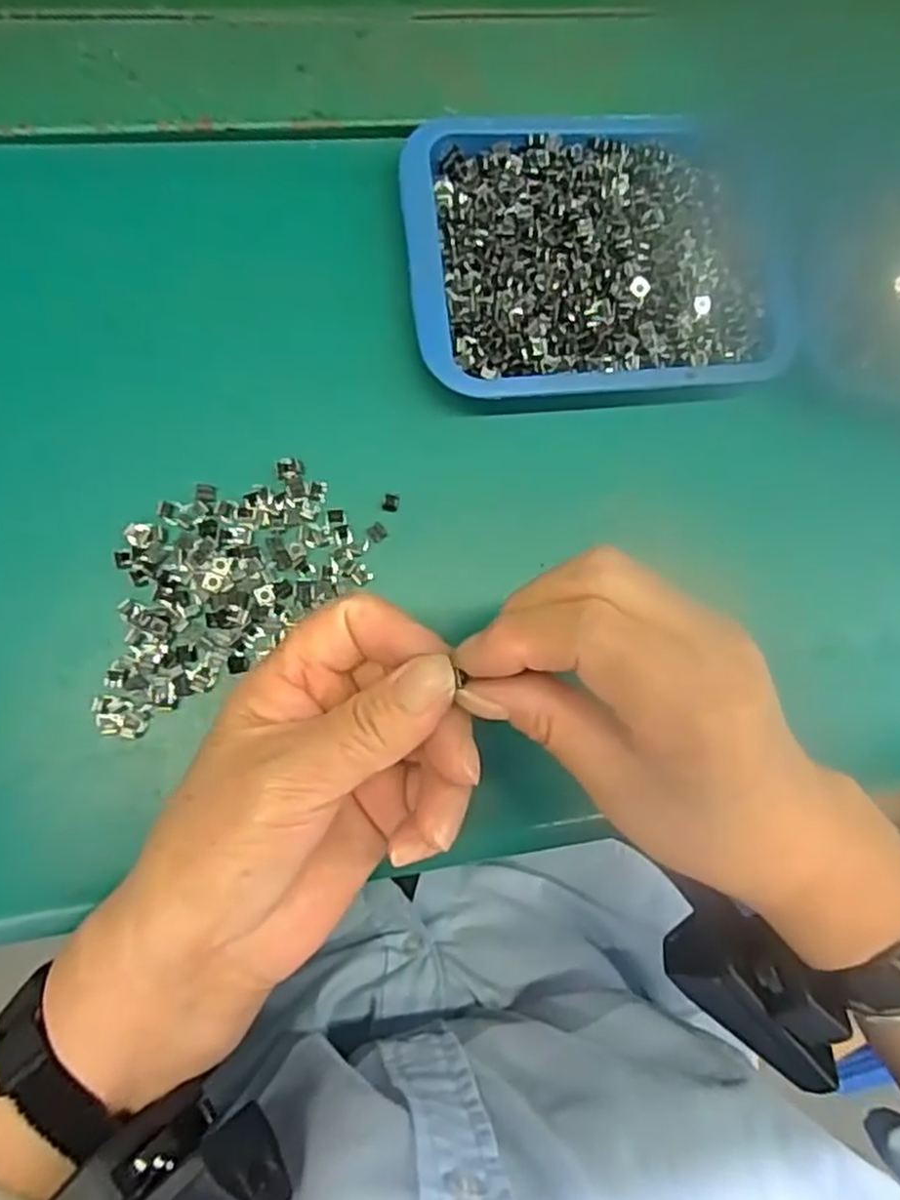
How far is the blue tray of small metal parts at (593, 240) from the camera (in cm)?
31.7
